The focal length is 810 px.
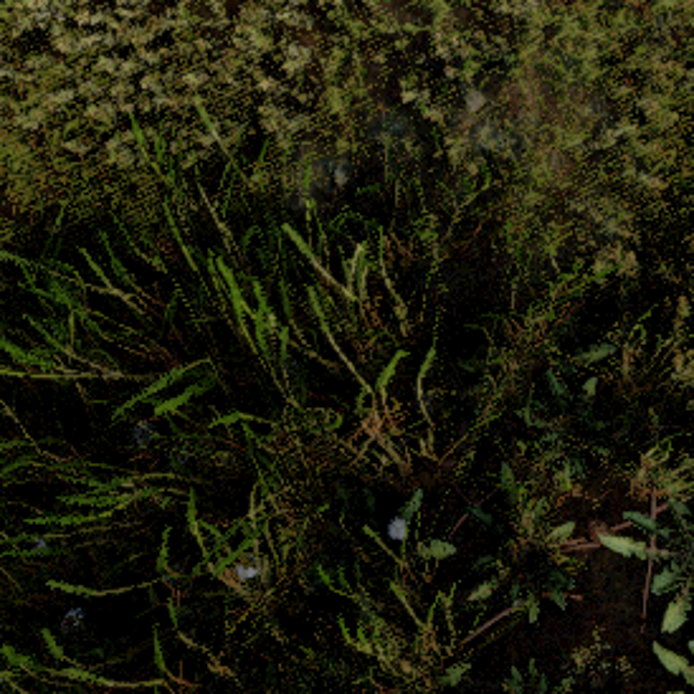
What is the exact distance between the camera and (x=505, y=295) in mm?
2044

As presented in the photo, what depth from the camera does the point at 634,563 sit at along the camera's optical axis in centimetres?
174

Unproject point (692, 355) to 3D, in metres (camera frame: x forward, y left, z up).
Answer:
(1.78, -0.76, -0.01)

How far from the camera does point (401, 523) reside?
179 cm

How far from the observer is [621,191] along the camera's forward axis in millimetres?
1966

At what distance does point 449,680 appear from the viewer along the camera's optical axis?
170 centimetres

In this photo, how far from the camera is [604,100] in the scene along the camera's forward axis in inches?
75.7

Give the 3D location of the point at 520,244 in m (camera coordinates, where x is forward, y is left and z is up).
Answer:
(1.90, -0.42, 0.25)

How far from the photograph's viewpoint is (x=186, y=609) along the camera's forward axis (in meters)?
1.83

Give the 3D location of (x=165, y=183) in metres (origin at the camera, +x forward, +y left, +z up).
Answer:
(2.06, 0.46, 0.43)

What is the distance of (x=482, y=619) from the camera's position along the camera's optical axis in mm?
1784

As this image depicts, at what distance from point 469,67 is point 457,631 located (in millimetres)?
1264

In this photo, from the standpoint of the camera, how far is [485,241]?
78.2 inches
